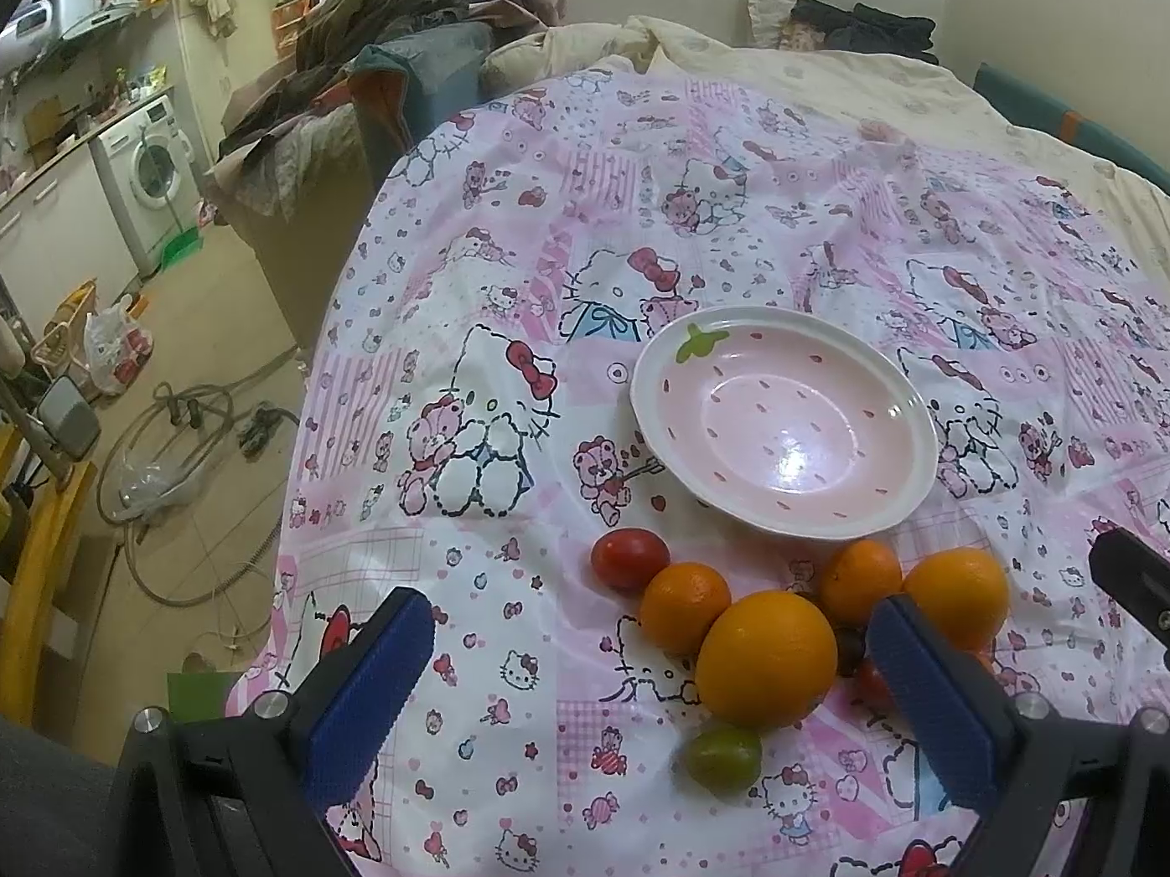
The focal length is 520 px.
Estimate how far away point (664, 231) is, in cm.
46.4
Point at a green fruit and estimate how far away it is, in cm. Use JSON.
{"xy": [723, 758], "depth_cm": 18.2}
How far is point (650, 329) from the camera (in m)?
0.366
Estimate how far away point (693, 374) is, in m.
0.343
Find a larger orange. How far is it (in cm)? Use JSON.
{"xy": [765, 668], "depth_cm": 18.8}
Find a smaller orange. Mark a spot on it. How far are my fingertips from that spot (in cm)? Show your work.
Where the fingertips would meet: at (649, 582), depth ≈ 13.1 cm
Smaller orange: at (686, 595), depth ≈ 22.0 cm
Forward = object depth - fingertip depth = 22.0 - 13.1 = 8.9 cm
Right of the fingertips ≈ 1.6 cm
Down from the fingertips ≈ 3.0 cm
Total distance = sqrt(forward^2 + right^2 + down^2) = sqrt(8.9^2 + 1.6^2 + 3.0^2) = 9.5 cm
